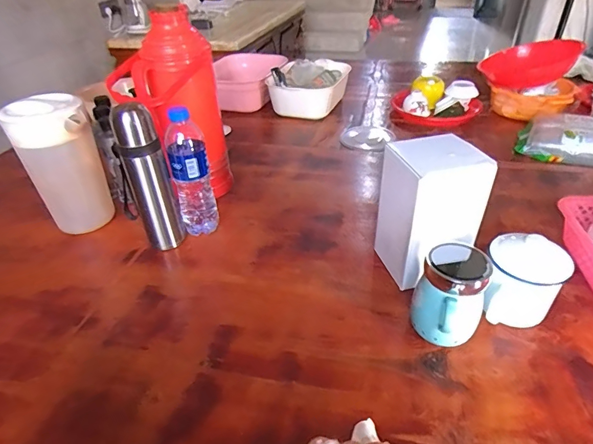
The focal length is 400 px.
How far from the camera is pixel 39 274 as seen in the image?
666 mm

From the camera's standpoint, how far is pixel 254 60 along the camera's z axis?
1.46 meters

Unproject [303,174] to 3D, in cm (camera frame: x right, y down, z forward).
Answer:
(1.5, -10.9, 91.3)

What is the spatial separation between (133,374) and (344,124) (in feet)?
3.00

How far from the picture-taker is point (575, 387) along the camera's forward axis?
1.550ft

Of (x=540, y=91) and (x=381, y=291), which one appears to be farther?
(x=540, y=91)

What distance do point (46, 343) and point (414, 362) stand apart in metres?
0.51

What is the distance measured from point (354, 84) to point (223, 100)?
505 mm

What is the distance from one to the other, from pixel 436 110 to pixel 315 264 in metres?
0.73

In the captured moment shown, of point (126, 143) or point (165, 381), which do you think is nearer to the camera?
point (165, 381)

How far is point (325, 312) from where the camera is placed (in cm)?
57.5

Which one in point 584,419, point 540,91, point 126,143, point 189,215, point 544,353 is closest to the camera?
point 584,419

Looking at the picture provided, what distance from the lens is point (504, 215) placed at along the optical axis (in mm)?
767

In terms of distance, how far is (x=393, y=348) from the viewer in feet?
1.71

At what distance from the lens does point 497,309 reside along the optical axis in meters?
0.53

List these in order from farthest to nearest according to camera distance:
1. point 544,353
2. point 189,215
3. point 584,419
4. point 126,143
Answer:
point 189,215 > point 126,143 > point 544,353 > point 584,419

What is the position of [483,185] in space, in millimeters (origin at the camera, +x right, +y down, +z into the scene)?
(244, -48, 522)

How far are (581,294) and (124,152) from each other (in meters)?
0.70

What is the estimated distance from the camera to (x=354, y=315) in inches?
22.31

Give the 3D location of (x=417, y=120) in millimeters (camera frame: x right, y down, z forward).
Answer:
(359, -302, 1181)

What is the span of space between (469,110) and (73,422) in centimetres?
117.5

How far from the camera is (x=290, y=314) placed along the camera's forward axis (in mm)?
575

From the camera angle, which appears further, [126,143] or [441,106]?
[441,106]
